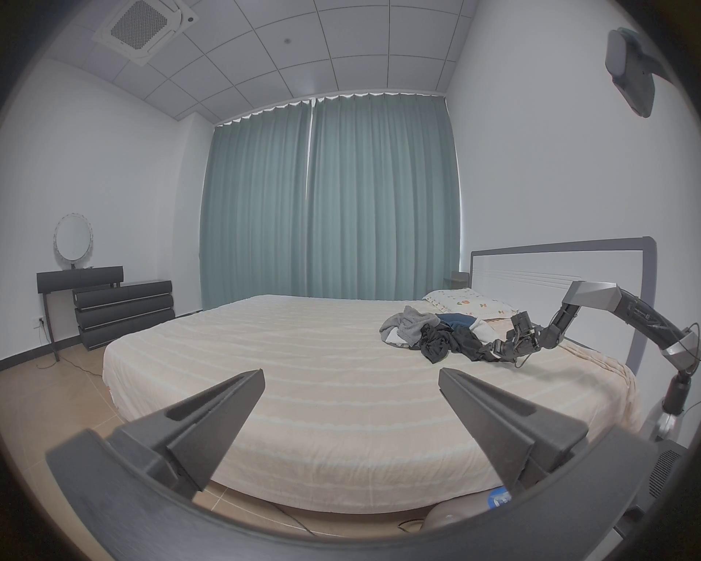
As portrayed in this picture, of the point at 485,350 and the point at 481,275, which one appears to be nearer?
the point at 485,350

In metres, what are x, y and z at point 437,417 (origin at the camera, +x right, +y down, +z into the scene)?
(0.193, 0.302, 0.335)

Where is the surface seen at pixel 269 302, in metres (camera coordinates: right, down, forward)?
(-0.633, 0.184, 1.441)

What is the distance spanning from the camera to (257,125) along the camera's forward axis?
1.98m

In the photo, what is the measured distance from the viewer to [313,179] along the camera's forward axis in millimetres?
1958

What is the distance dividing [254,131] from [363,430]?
3.14 metres

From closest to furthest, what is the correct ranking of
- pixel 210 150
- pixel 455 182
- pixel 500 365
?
pixel 500 365, pixel 455 182, pixel 210 150

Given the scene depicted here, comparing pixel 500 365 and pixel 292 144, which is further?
pixel 292 144

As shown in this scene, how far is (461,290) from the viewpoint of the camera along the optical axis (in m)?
1.47

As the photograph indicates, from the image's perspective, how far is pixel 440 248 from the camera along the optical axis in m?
1.88

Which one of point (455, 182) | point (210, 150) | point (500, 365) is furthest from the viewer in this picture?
point (210, 150)

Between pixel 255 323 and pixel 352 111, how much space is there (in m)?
2.49

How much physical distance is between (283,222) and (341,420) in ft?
6.84

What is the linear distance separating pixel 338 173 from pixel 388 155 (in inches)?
23.02

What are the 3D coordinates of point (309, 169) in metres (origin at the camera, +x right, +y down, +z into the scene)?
(-0.454, -1.254, 1.948)

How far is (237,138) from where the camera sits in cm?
203.0

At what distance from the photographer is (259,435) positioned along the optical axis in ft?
0.96

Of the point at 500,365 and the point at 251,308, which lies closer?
the point at 500,365

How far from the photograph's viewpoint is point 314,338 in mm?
784

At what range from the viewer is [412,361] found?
600mm

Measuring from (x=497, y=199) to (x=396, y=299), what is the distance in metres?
1.31

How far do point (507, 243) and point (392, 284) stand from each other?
1.15m

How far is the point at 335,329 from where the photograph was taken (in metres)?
0.89
